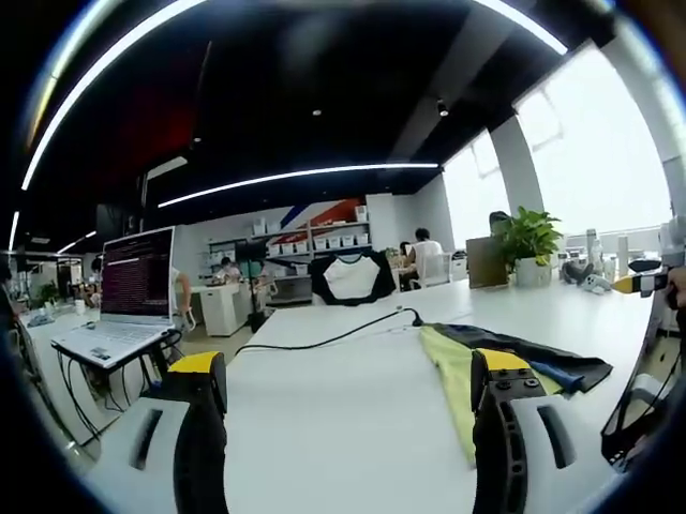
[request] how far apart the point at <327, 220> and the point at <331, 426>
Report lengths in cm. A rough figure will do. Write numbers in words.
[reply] Five hundred forty-one centimetres.
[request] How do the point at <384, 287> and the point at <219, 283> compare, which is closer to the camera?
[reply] The point at <384, 287>.
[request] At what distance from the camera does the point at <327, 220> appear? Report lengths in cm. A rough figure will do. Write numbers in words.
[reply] Five hundred fifty-two centimetres.
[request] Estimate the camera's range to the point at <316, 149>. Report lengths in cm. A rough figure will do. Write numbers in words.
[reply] Three hundred forty-three centimetres.
